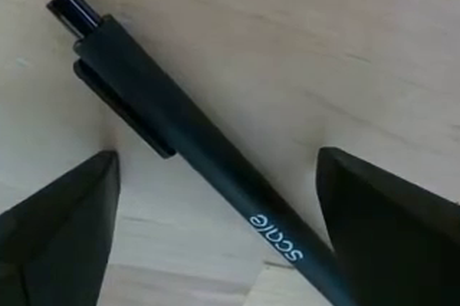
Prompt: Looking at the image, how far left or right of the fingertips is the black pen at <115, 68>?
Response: 2.0 cm to the left

